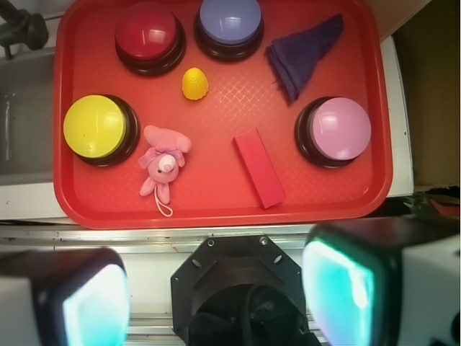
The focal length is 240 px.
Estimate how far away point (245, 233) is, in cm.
28.4
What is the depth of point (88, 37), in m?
0.29
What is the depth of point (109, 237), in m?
0.29
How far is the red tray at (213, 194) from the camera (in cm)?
30.1
